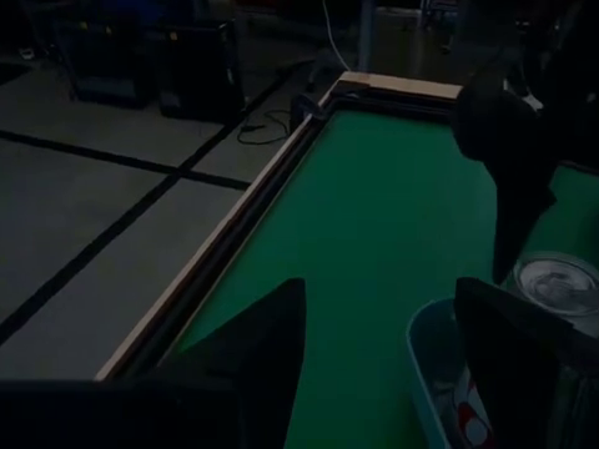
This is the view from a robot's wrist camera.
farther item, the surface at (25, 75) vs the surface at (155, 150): The surface at (25, 75).
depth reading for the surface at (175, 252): 5.4 ft.
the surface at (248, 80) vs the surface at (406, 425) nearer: The surface at (406, 425).
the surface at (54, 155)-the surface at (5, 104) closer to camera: The surface at (54, 155).
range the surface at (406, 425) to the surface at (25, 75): 12.3 ft.
